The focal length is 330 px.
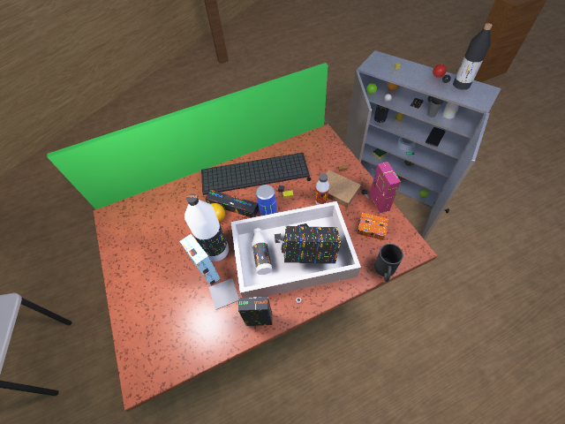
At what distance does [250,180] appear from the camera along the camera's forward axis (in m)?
1.313

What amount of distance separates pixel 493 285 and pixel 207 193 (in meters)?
1.804

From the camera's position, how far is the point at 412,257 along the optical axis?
1.108 m

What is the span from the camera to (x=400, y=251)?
1.022m

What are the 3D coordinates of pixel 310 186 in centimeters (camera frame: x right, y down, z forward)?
(11.1, -10.0, 130.1)

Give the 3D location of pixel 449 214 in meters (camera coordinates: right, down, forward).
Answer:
(1.168, 0.015, 2.286)

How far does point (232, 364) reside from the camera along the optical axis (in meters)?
1.819

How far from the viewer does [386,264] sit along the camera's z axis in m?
1.007

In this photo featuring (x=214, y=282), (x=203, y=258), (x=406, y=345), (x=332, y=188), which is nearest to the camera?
(x=203, y=258)

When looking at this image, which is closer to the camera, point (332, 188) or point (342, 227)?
point (342, 227)

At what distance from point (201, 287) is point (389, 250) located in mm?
630

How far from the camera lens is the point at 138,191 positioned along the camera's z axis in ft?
4.558

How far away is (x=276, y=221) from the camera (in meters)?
1.167

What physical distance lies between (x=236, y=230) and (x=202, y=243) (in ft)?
0.426

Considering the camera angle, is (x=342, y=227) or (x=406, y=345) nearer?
(x=342, y=227)

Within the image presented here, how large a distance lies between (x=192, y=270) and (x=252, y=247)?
21.6 centimetres

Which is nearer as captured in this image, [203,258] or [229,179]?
[203,258]

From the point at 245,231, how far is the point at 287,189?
0.820ft

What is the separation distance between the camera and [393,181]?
107.6cm

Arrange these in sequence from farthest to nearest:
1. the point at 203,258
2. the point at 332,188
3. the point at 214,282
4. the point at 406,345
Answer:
the point at 406,345 > the point at 332,188 > the point at 214,282 > the point at 203,258

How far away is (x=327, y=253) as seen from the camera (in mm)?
1014

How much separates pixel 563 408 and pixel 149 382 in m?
1.964

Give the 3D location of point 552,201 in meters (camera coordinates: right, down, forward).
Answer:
(1.893, -0.071, 2.298)
